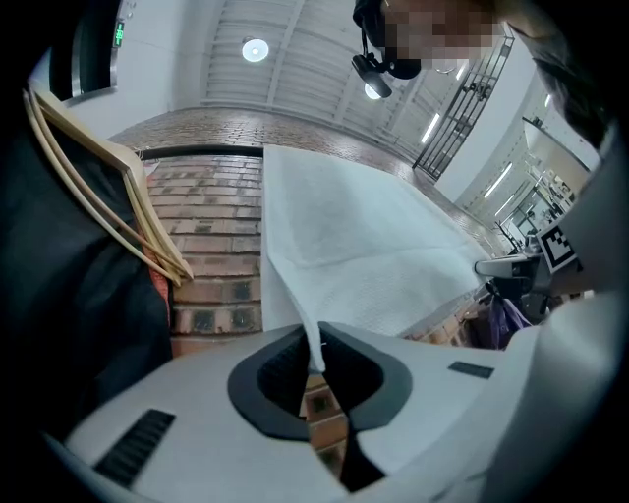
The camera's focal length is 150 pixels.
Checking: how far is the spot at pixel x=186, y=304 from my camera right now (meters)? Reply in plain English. Looks like 0.223 m.
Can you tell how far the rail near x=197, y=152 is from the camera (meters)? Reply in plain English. 0.241 m or so.
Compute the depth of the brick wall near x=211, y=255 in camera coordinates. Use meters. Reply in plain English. Somewhere near 0.303 m.
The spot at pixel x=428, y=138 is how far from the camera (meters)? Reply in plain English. Somewhere near 3.965 m.
